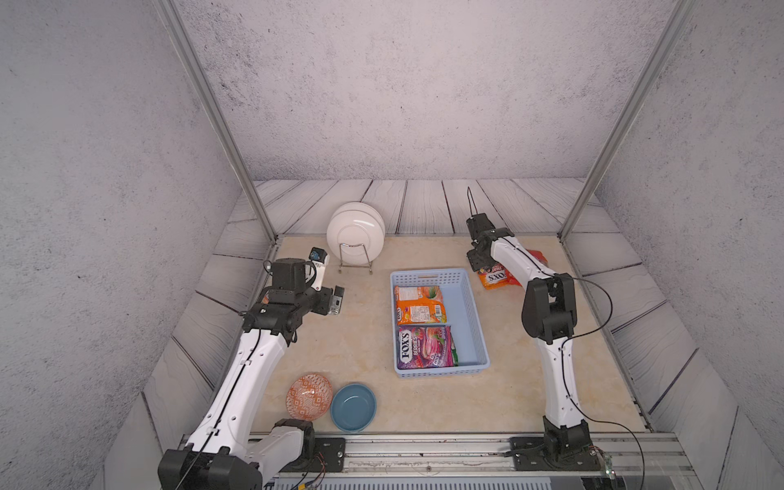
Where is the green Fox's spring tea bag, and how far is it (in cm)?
(454, 353), 88.2 cm
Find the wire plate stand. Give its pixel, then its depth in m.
(370, 267), 1.104 m
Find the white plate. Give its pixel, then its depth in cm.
(355, 231), 103.2 cm
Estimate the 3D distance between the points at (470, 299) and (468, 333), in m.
0.108
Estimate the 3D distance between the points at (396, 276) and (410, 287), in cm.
5.9
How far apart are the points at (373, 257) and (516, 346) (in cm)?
54.2
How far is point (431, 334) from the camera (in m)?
0.883
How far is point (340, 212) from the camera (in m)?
1.038
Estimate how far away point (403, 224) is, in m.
1.233
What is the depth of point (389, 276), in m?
1.002
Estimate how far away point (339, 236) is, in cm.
103.9
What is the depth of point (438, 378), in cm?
86.4
